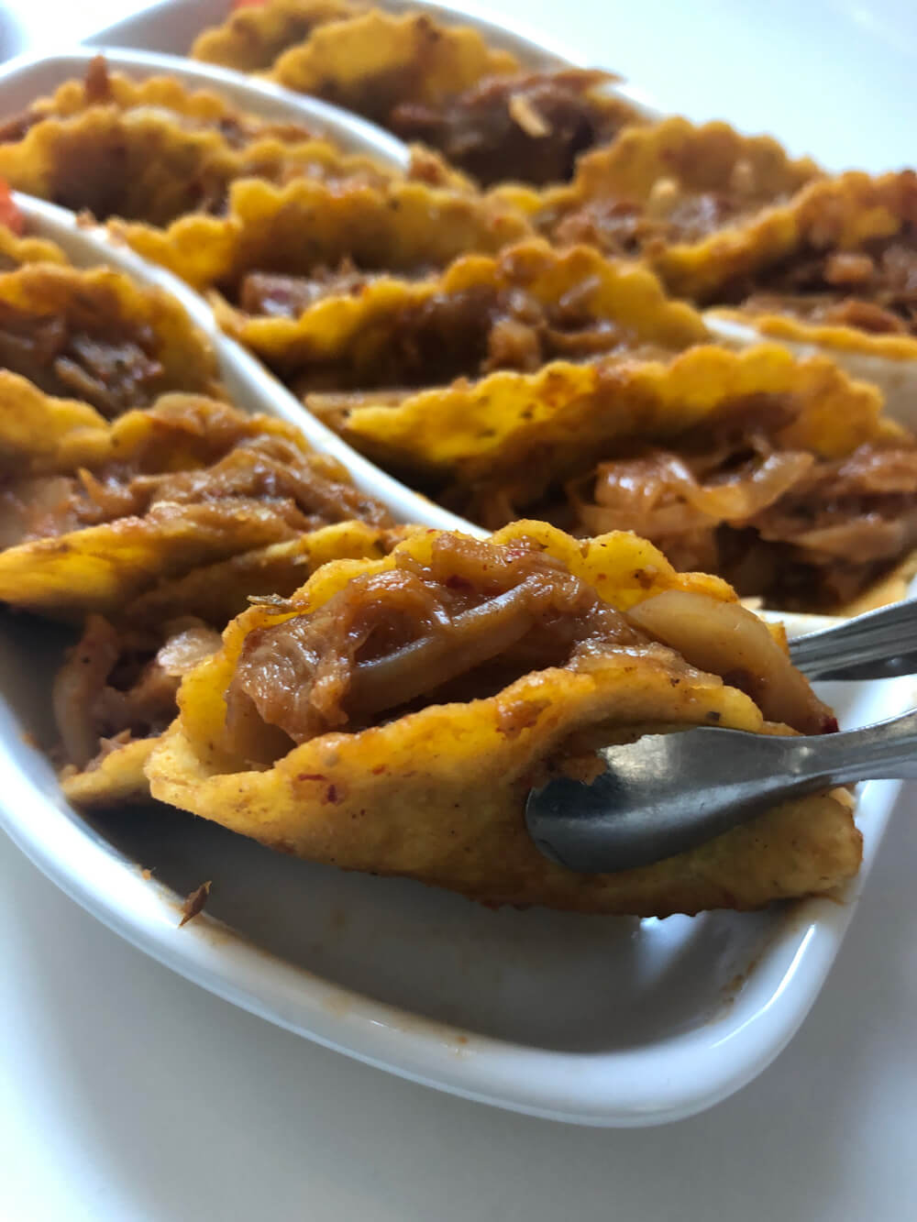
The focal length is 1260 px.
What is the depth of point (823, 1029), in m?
0.20
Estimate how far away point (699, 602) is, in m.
0.18
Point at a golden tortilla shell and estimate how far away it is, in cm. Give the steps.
Location: (494, 762)
Endpoints: (157, 747), (846, 810)
Size in the image = sqrt((846 - 157)^2 + (810 - 747)^2) = 692 px
True size: about 9.8 cm
Distance from the camera = focal length * true size / size in the image = 1260 * 9.8 / 692 = 17.8 cm
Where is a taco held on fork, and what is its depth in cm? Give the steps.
Location: (490, 718)
Endpoints: (182, 703), (832, 727)
Size in the image = sqrt((832 - 182)^2 + (727 - 703)^2) = 650 px
True size: about 9.0 cm
Distance from the camera = focal length * true size / size in the image = 1260 * 9.0 / 650 = 17.4 cm
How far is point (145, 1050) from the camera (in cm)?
19.6
